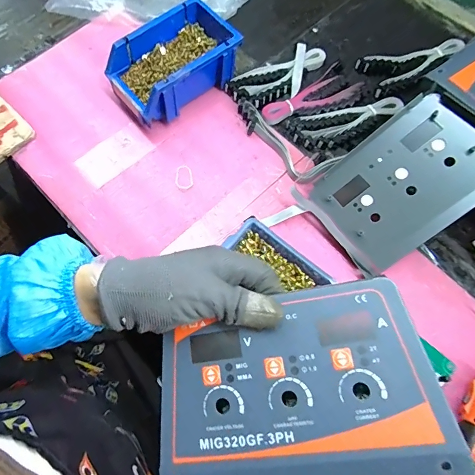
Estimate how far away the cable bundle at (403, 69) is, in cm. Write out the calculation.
Opposite edges: (354, 67), (465, 45)
True size ≈ 16.1 cm
Size in the image = √((465 - 354)² + (67 - 45)²) = 113 px
Focal length ≈ 370 px
Distance = focal length · true size / size in the image = 370 · 16.1 / 113 = 52.7 cm
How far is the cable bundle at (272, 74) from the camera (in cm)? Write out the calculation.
Opposite edges: (234, 100), (325, 52)
True size ≈ 14.6 cm
Size in the image = √((325 - 234)² + (100 - 52)²) = 103 px
Distance = focal length · true size / size in the image = 370 · 14.6 / 103 = 52.4 cm
